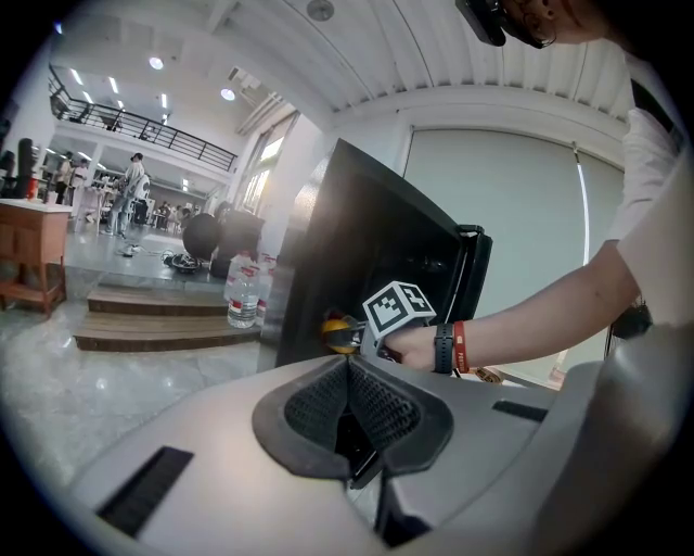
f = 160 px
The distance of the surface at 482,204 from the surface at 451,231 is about 138 cm.
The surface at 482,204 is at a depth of 116 cm.
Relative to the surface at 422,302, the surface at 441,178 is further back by 115 cm.
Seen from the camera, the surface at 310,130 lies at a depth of 232 cm.
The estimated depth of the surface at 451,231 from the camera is 33 cm.
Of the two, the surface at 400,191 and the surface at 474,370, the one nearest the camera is the surface at 400,191.
